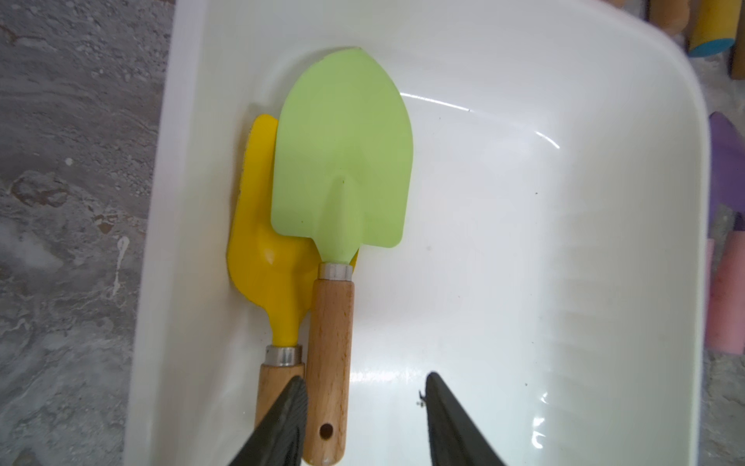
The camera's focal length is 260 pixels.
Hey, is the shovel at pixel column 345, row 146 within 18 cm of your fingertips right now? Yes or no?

yes

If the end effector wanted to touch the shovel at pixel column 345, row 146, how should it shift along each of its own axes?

left by 1.0 cm / up by 6.8 cm / forward by 6.6 cm

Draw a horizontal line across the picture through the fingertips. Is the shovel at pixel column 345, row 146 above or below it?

above

